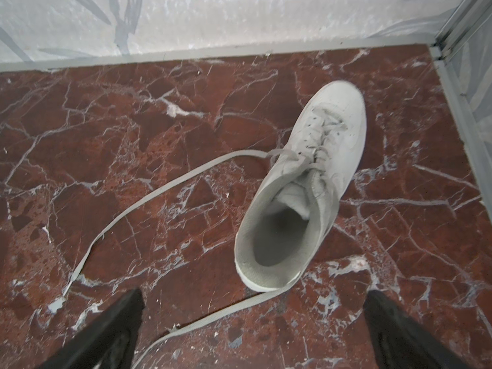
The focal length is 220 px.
how far ahead along the gripper direction is the white sneaker @ (293, 210)
I need it in cm. No need to be exact. Answer: The white sneaker @ (293, 210) lies ahead of the gripper tips, along the gripper axis, by 15 centimeters.
Checking alignment with the white sneaker @ (293, 210): does the arm go left or right? Answer: To bring the tool in line with the white sneaker @ (293, 210), nudge it right.
